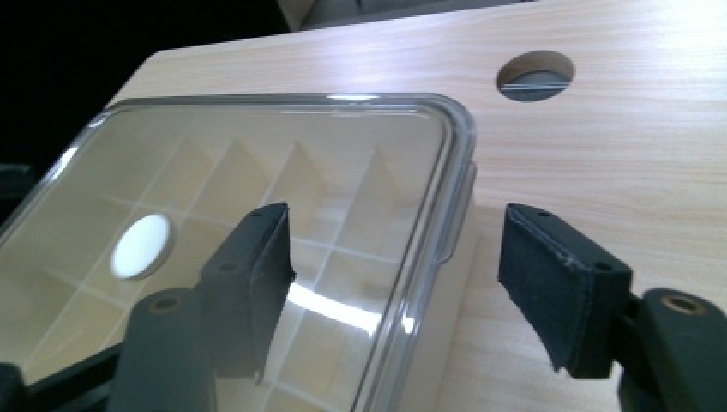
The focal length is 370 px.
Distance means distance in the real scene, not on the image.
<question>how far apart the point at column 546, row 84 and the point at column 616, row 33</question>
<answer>2.1 inches</answer>
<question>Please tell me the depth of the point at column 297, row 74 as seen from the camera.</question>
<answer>Close to 14.5 inches.</answer>
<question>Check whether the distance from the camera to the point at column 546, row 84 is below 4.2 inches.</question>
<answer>No.</answer>
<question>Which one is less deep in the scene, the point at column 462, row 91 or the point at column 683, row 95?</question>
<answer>The point at column 683, row 95 is nearer.</answer>
